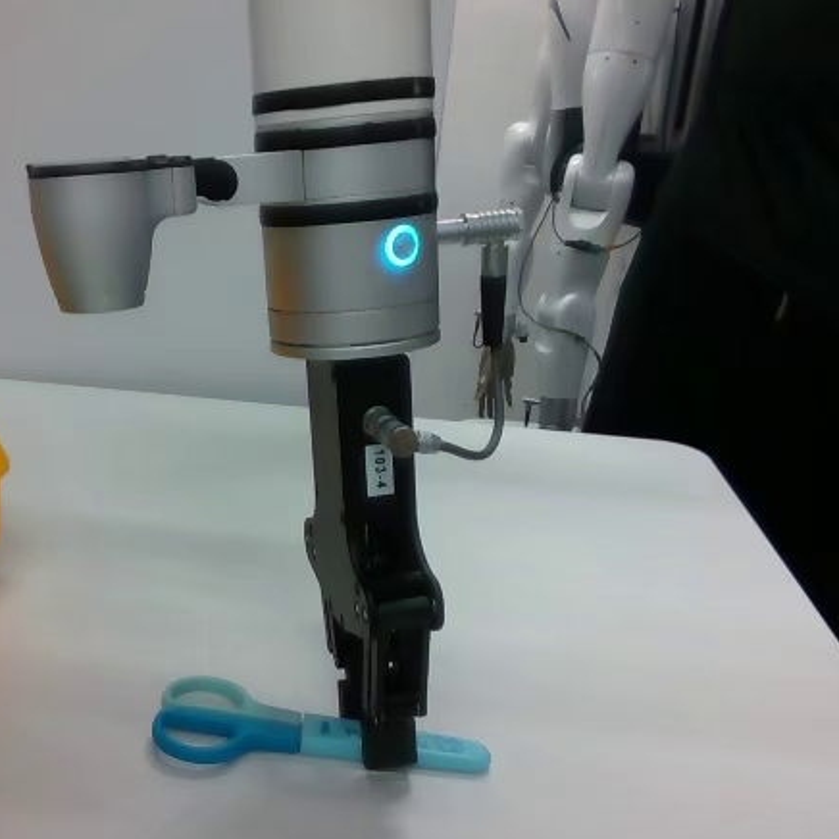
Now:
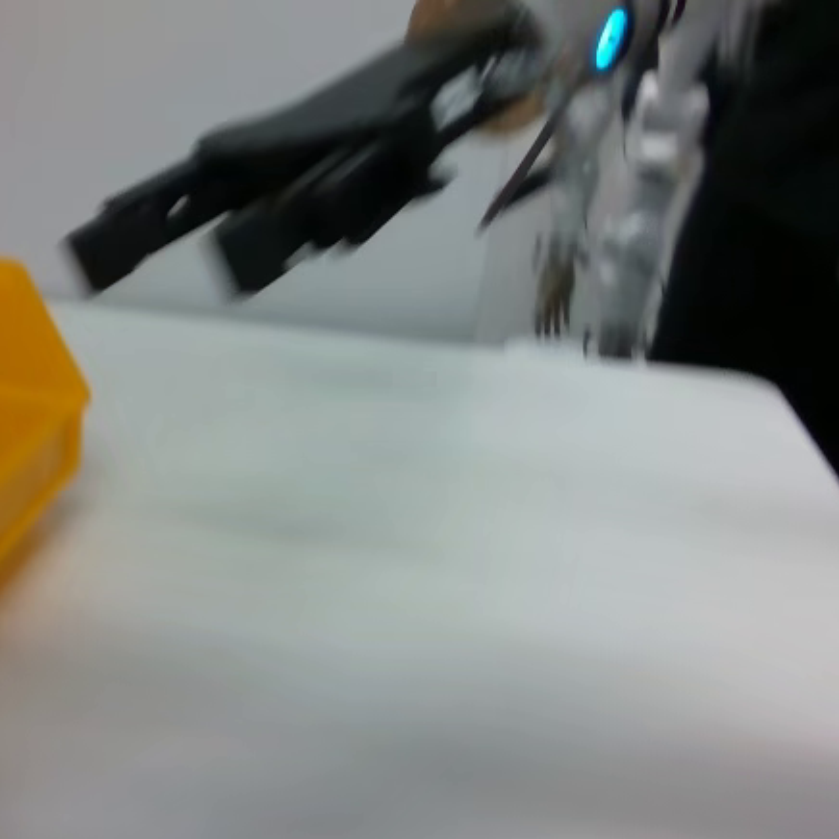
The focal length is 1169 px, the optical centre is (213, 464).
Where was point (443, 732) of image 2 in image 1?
[374, 805]
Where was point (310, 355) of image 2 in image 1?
[243, 425]
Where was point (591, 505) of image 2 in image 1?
[525, 569]
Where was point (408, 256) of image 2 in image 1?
hidden
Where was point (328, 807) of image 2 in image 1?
out of view
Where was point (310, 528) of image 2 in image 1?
[239, 597]
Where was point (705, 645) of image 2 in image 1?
[642, 708]
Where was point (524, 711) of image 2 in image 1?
[458, 781]
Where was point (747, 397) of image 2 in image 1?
[677, 461]
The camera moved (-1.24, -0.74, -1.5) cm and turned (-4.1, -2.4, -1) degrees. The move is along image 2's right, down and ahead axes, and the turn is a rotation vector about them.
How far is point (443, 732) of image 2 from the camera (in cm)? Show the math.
Match in image 1: (374, 805)
Lens distortion: small
With the camera's turn undone = (374, 805) rotated by (4.1, 2.4, 1) degrees = (416, 721)
Shift in x = 416 - 443 = -27 px
Pixels from centre = 416 - 213 = 203 px
Depth = (focal length × move right - pixels from centre × move ahead) / shift = (1169 × (-1.24) - 203 × (-1.5)) / (-27) = (-1449.56 - (-304.5)) / (-27) = -1145.06 / (-27) = 42.4 cm
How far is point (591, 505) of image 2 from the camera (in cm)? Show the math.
Match in image 1: (525, 569)
Lens distortion: small
With the camera's turn undone = (525, 569) rotated by (4.1, 2.4, 1) degrees = (576, 492)
Shift in x = 576 - 591 = -15 px
Pixels from centre = 576 - 213 = 363 px
Depth = (focal length × move right - pixels from centre × move ahead) / shift = (1169 × (-1.24) - 363 × (-1.5)) / (-15) = (-1449.56 - (-544.5)) / (-15) = -905.06 / (-15) = 60.3 cm
